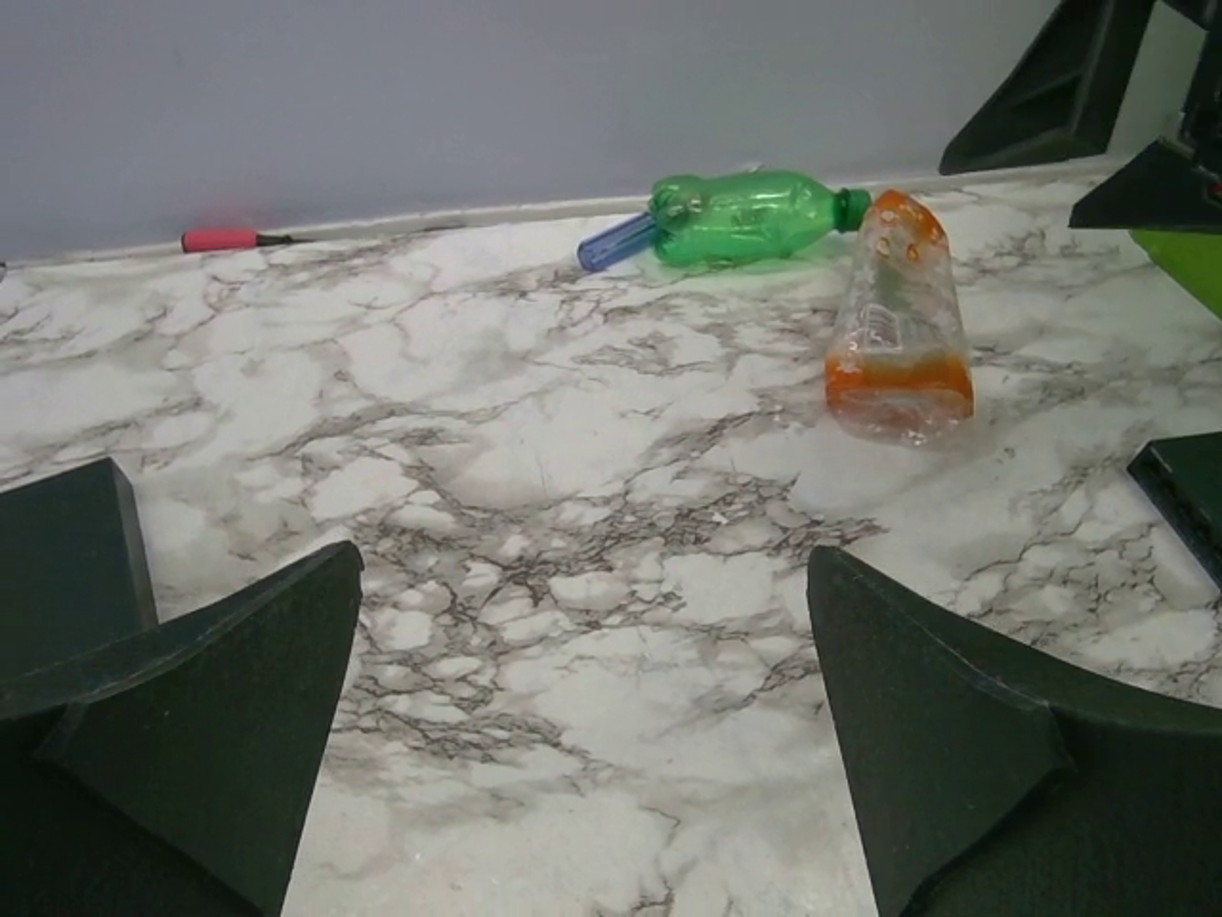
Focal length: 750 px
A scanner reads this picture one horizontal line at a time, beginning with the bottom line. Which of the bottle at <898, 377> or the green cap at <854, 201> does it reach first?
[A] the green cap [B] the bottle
[B]
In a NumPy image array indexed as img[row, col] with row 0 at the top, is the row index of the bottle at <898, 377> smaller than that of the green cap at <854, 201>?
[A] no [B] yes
[A]
